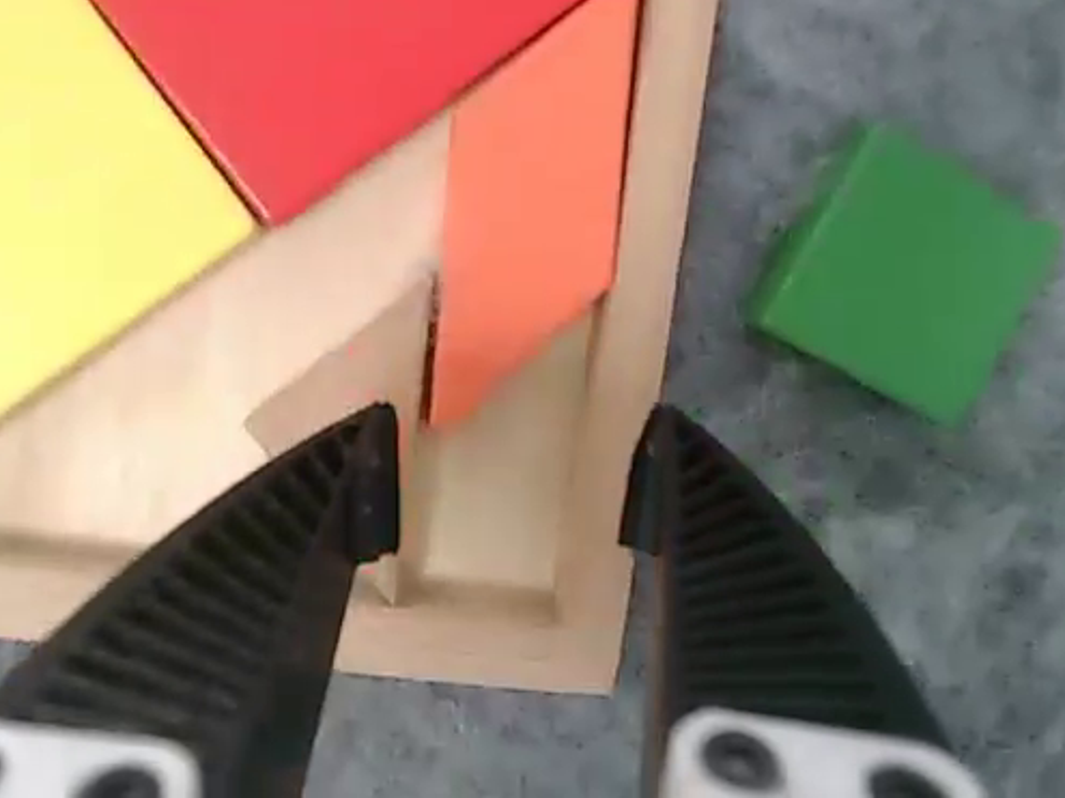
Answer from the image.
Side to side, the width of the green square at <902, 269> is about 4 centimetres.
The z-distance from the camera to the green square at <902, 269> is 15 centimetres.
